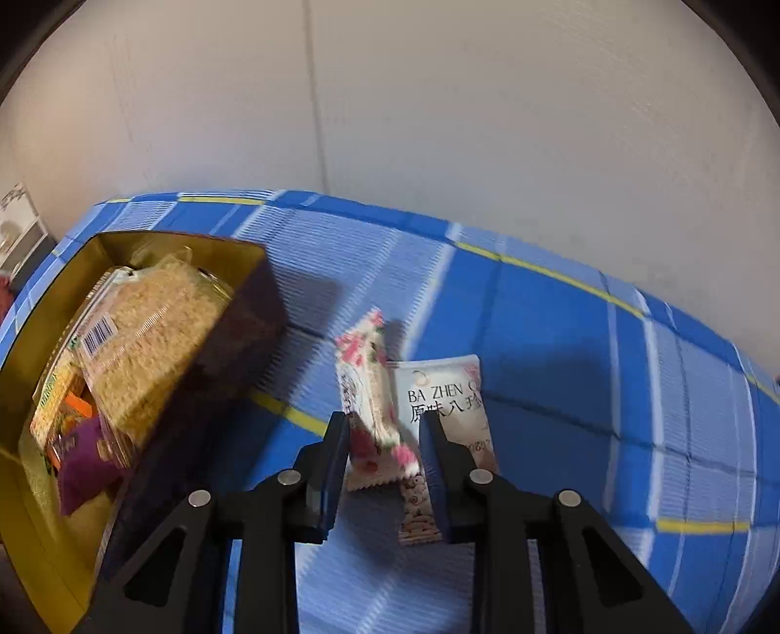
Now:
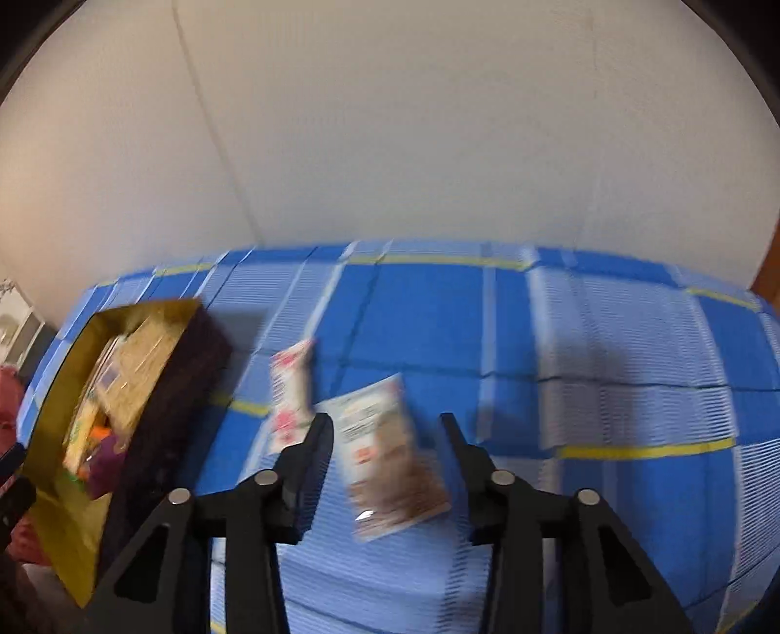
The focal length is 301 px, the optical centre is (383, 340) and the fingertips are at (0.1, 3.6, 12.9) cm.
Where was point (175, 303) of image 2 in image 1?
[206, 240]
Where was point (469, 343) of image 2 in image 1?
[595, 391]
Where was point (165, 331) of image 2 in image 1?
[193, 281]
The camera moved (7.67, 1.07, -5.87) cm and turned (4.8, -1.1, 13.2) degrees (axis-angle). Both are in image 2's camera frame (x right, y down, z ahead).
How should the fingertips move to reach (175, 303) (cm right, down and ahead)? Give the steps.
Same point in image 1: (206, 240)
Lens distortion: too large to triangulate
Depth ≈ 21.8 cm
Right of the camera ≈ -18.4 cm
Down from the camera ≈ -3.3 cm
From the fingertips = (right, down, depth) − fingertips = (-18.4, -3.3, 21.8) − (0.1, 3.6, 12.9) = (-18.5, -6.9, 8.9) cm
Would the fingertips close on that exact spot? no
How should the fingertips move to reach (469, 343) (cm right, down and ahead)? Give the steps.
Same point in image 1: (595, 391)
Lens distortion: too large to triangulate
Depth ≈ 19.5 cm
Right of the camera ≈ 5.8 cm
Down from the camera ≈ 0.2 cm
From the fingertips = (right, down, depth) − fingertips = (5.8, 0.2, 19.5) − (0.1, 3.6, 12.9) = (5.7, -3.4, 6.6) cm
Would the fingertips close on that exact spot? no
